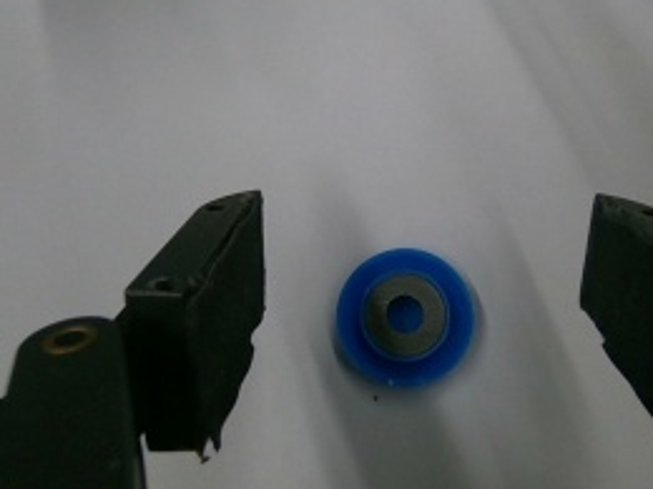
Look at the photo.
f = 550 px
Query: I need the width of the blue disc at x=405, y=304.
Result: 2.9 cm
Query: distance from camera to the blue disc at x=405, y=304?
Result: 11.7 cm
